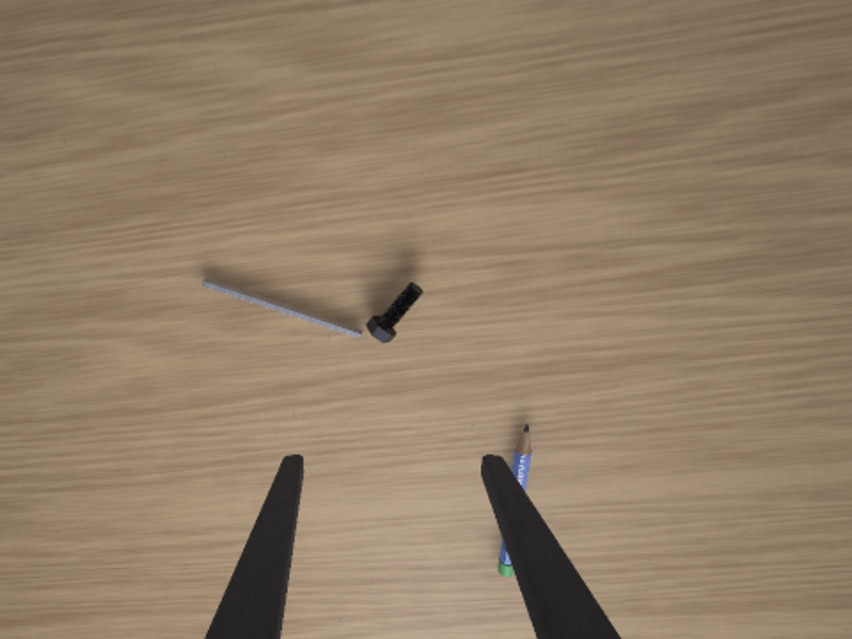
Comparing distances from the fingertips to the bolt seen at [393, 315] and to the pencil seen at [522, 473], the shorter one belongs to the bolt.
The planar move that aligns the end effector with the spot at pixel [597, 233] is 0.093 metres to the right and 0.041 metres up.
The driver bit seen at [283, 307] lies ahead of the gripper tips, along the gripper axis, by 0.104 metres.
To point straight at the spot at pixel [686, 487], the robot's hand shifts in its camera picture down.
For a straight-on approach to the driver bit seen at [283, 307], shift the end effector 0.043 metres to the left and 0.005 metres up.
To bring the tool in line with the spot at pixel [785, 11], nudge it right.
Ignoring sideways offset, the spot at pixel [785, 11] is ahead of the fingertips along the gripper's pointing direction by 0.097 metres.
